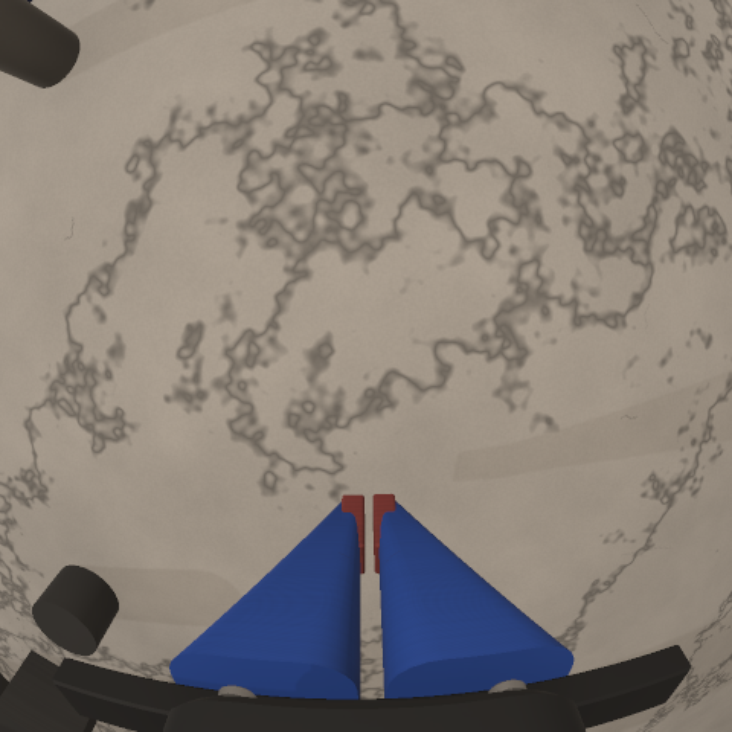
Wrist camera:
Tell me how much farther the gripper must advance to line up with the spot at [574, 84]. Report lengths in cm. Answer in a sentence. The axial distance from the jaws to the spot at [574, 84] is 1.9 cm.
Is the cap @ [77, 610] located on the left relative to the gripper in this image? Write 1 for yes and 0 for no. 1
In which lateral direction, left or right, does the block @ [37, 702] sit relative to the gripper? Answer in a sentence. With the gripper as reference, the block @ [37, 702] sits to the left.
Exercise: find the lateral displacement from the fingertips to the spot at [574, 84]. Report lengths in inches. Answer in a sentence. The left/right gap between the gripper fingers and the spot at [574, 84] measures 2.1 in to the right.
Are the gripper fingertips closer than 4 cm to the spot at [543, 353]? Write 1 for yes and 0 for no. 0
